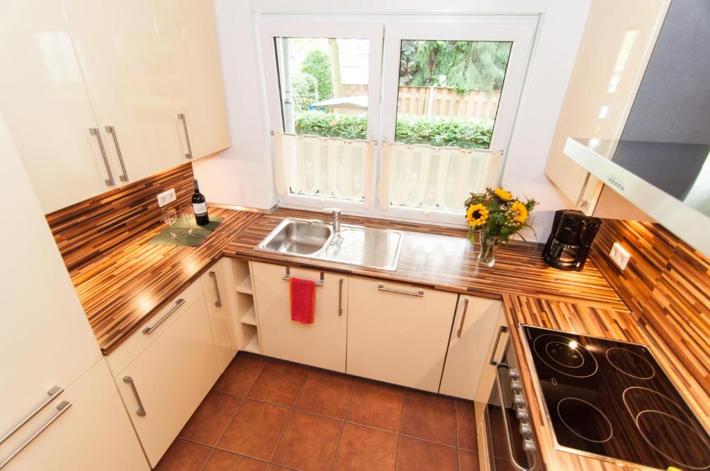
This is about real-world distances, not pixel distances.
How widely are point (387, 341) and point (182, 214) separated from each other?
1.61 metres

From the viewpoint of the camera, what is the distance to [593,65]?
1.44 m

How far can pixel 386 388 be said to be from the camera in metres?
2.17

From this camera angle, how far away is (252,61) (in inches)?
80.5

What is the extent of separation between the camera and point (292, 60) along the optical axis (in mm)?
2100

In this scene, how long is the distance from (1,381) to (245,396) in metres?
1.34

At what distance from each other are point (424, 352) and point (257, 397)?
3.51 feet

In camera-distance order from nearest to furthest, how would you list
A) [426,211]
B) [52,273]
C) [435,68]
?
[52,273] < [435,68] < [426,211]

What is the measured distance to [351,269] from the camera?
1810mm

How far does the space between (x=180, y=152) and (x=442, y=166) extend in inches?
59.7

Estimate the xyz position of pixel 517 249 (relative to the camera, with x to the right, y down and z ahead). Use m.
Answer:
(1.00, 0.08, 2.07)

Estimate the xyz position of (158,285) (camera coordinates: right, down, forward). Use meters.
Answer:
(-0.94, 0.24, 1.61)

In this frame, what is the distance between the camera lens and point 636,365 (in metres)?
1.24

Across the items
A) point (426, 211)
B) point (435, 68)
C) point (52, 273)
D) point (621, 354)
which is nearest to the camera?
point (52, 273)

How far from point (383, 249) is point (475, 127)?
0.91m

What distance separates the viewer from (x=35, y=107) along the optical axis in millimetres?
1121

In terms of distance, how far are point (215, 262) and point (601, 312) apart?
1.96m

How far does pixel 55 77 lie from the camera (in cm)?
117

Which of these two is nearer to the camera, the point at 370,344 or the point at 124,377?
the point at 124,377

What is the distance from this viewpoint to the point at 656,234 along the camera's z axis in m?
1.39

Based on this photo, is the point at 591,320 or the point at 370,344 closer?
the point at 591,320

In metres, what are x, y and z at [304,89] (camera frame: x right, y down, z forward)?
(-0.32, -0.93, 2.15)

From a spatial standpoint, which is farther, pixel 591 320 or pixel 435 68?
pixel 435 68
